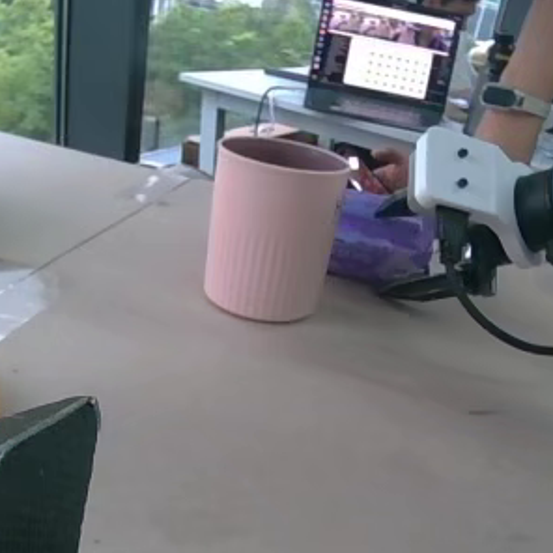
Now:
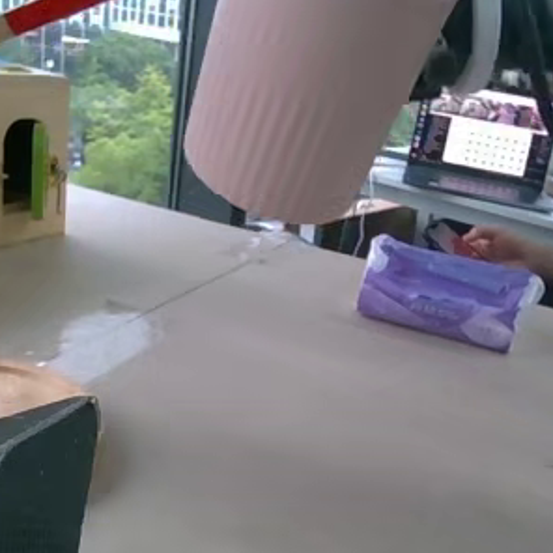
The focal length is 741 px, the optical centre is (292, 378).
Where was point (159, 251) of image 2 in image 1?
[49, 194]
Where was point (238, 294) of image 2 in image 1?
[138, 241]
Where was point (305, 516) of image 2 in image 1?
[228, 496]
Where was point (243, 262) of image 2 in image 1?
[142, 205]
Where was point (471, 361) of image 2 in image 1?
[387, 305]
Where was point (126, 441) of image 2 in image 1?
hidden
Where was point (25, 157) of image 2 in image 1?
out of view
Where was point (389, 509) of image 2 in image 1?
[315, 479]
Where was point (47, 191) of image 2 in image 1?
out of view
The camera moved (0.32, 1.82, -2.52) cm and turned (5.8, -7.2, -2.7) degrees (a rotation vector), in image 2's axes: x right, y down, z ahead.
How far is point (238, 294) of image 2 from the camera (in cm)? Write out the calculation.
Match in image 1: (138, 241)
Lens distortion: small
Corrected for the turn = (138, 241) rotated by (-5.8, 7.2, 2.7) degrees = (239, 314)
Disparity in y = 314 - 294 = 20 px
Pixels from centre = 314 - 378 = -64 px
Depth = (focal length * move down - pixels from centre * move ahead) / disparity = (741 * 1.82 - (-64) * (-2.52)) / 20 = (1348.62 - 161.28) / 20 = 1187.34 / 20 = 59.4 cm
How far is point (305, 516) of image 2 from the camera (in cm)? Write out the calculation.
Match in image 1: (228, 496)
Lens distortion: small
Corrected for the turn = (228, 496) rotated by (-5.8, 7.2, 2.7) degrees = (314, 573)
Disparity in y = 573 - 516 = 57 px
Pixels from centre = 573 - 378 = 195 px
Depth = (focal length * move down - pixels from centre * move ahead) / disparity = (741 * 1.82 - 195 * (-2.52)) / 57 = (1348.62 - (-491.4)) / 57 = 1840.02 / 57 = 32.3 cm
